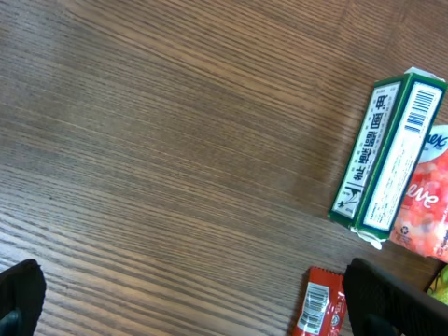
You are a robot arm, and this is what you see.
- fingertip plane to the green box at [407, 94] (meters): 0.097
- sideways offset of the green box at [407, 94] from fingertips (meters; count right as positive): 0.118
- the red sachet at [320, 318] L/R of the fingertips: right
- the green box at [407, 94] vertical misalignment, end effector frame (meters; positive means down): -0.036
- the red sachet at [320, 318] depth along approach from fingertips (meters): 0.067
